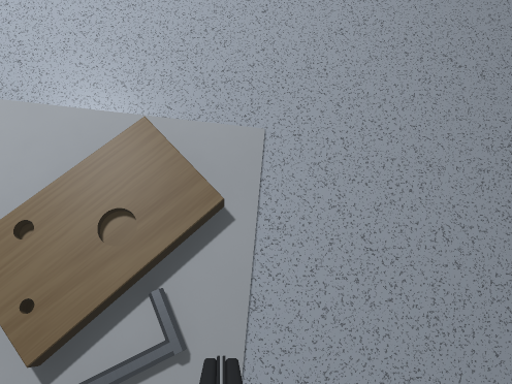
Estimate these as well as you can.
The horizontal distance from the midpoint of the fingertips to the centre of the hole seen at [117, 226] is 8.7 cm.
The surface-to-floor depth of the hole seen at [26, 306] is 1.2 cm.
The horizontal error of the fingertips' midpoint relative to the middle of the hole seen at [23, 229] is 12.3 cm.
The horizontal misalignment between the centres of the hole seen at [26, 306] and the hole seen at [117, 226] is 5.6 cm.
